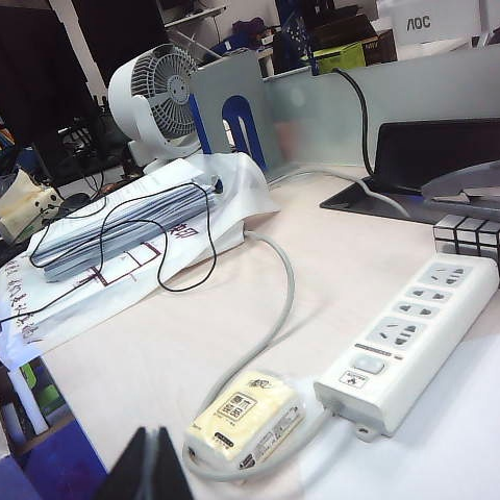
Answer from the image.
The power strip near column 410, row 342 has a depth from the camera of 13.8 in.
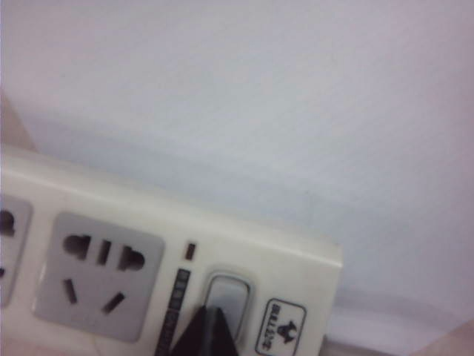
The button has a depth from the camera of 4.1 in.
